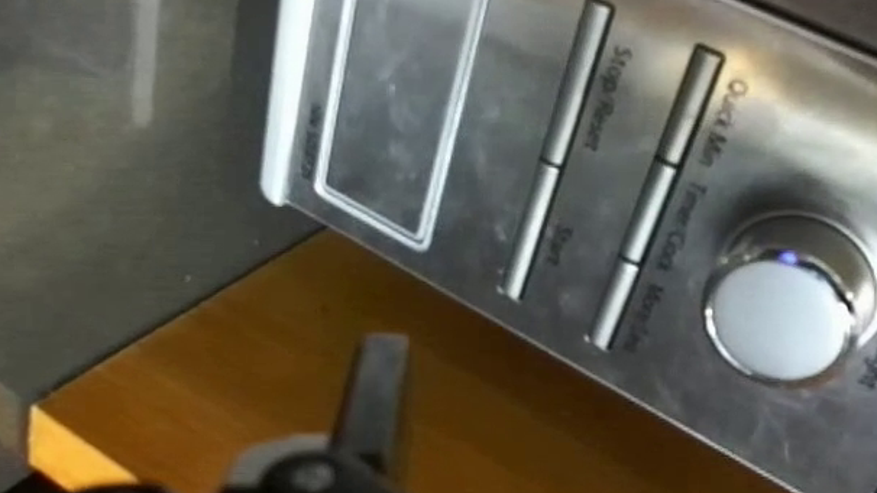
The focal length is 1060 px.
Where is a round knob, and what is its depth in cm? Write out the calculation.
Location: (787, 310)
Endpoints: (726, 360), (850, 236)
Size in pixels = sqrt((850 - 726)^2 + (360 - 236)^2) = 175 px
Actual size: about 3.0 cm
Distance from the camera = focal length * actual size / size in pixels = 1060 * 3.0 / 175 = 18.2 cm
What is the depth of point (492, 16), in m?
0.203
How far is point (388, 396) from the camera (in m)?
0.136
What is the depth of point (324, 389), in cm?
27.5
